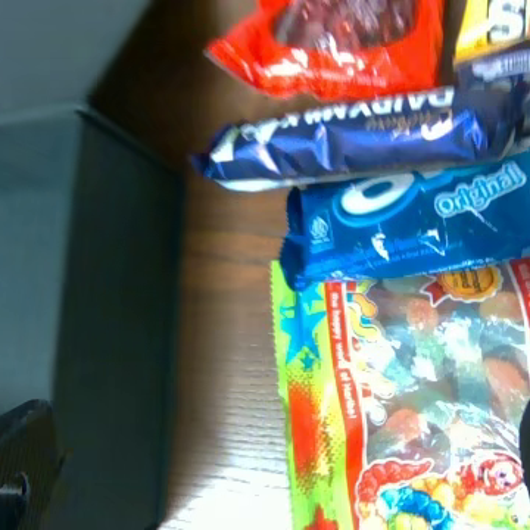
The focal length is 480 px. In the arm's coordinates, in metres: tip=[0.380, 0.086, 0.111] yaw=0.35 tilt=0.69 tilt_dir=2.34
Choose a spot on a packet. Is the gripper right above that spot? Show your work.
Packet: at (346, 50)
Where the gripper would land: (365, 396)
Gap right in the picture ~ -0.003 m
Gap up in the picture ~ 0.151 m
Picture right, in the arm's axes = (cos(yaw), sin(yaw)) = (cos(0.35), sin(0.35)) = (0.939, 0.343)
Picture up, in the arm's axes = (-sin(yaw), cos(yaw)) = (-0.343, 0.939)
Move = gap right * picture right + gap up * picture up = -0.003 * (0.939, 0.343) + 0.151 * (-0.343, 0.939) = (-0.055, 0.141) m
New position = tip + move = (0.380, 0.086) + (-0.055, 0.141) = (0.325, 0.227) m
Length of the move = sqrt((-0.055)**2 + 0.141**2) = 0.151 m
Lined up (within 0.02 m)? 0.151 >= 0.02, so no
